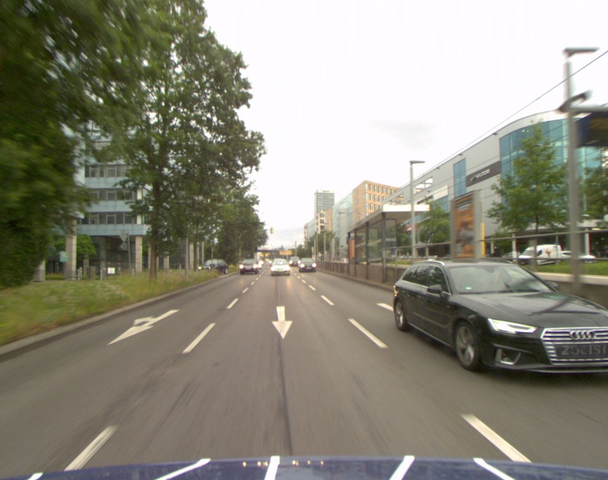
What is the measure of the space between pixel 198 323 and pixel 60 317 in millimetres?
3359

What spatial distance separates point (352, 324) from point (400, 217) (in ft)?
42.5

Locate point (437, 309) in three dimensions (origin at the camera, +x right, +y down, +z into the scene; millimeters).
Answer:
(2071, 1112, 6404)

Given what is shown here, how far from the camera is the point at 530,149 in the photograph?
41.0 m

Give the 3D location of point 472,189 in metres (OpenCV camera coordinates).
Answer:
(30.04, -8.97, 75.03)

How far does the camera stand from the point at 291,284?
24441mm

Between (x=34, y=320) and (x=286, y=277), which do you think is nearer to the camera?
(x=34, y=320)

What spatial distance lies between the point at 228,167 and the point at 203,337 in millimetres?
14190

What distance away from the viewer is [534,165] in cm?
4188

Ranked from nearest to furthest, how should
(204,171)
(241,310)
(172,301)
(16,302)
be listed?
(16,302), (241,310), (172,301), (204,171)

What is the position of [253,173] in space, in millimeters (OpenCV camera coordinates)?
(-3029, -3788, 22841)

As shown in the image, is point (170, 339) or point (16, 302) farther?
point (16, 302)

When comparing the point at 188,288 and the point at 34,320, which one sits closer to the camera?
the point at 34,320

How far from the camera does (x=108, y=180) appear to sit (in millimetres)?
54514

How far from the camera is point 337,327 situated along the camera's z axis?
9343 millimetres

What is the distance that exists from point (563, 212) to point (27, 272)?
1743 inches

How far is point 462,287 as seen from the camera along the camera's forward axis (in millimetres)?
8041

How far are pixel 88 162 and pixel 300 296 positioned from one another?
32.7 feet

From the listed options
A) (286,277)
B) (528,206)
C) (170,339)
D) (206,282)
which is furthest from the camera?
(528,206)

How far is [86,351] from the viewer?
7132 mm

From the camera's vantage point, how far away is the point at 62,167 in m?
8.88

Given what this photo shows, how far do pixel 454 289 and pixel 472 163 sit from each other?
243 ft

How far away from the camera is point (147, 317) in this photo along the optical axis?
1131 cm
